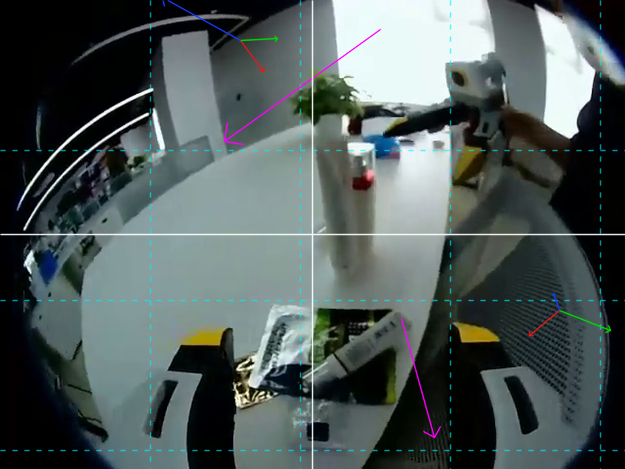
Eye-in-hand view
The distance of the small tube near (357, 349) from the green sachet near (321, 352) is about 1.9 inches.
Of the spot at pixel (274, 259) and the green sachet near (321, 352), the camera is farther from the spot at pixel (274, 259).
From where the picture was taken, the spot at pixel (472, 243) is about 10.6 inches away.
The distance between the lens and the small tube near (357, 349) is 7.1 inches.
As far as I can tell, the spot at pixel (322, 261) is 12.6 inches from the camera.
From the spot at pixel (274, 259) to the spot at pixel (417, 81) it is 87.4 inches.
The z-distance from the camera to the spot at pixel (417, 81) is 58.8 inches.
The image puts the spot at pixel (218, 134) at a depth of 86.9 inches.
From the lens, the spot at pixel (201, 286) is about 11.8 inches away.
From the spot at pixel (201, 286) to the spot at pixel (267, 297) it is 5.4 inches.
